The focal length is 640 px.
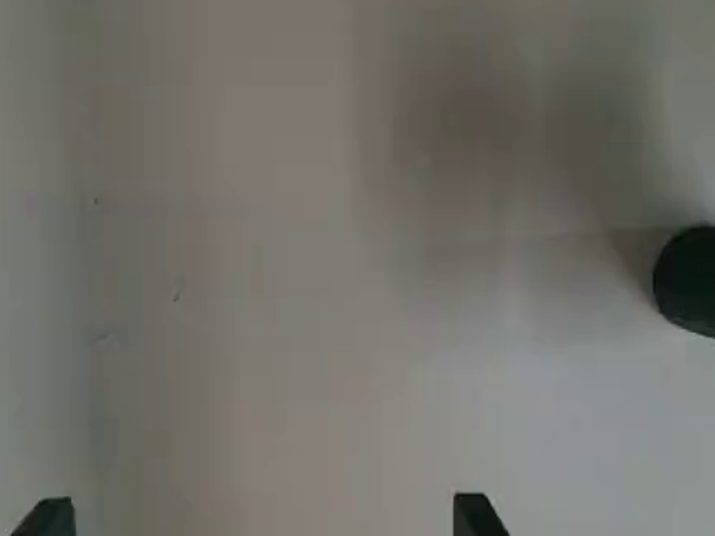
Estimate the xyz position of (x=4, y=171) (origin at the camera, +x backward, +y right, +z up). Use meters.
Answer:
(-0.494, -0.285, 0.078)

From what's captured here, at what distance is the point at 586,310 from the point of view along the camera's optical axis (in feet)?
1.898

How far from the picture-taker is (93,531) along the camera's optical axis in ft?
1.763

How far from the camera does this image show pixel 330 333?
54.8 cm

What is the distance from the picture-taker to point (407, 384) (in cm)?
56.3

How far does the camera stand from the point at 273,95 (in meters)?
0.518

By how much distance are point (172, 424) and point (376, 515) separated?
0.198m

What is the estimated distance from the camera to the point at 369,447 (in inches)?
22.22

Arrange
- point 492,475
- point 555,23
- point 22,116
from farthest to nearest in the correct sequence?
point 492,475 > point 555,23 > point 22,116

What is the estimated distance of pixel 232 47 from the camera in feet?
1.669

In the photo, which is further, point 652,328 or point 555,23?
point 652,328

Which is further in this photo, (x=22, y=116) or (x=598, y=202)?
(x=598, y=202)

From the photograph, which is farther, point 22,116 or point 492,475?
point 492,475

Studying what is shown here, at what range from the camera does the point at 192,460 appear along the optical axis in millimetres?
543

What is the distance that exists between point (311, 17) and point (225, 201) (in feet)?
0.536

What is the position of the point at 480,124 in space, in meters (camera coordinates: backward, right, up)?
(-0.546, 0.102, 0.119)

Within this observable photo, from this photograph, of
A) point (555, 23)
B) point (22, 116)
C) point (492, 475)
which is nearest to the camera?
point (22, 116)

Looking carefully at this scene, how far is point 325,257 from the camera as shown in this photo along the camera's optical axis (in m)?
0.540

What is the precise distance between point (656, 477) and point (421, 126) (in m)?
0.387

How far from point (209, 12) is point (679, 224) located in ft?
1.438

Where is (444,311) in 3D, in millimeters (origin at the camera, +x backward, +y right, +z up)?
(-560, 74, -38)

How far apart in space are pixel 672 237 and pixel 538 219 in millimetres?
124

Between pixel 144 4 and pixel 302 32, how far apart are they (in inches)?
4.97
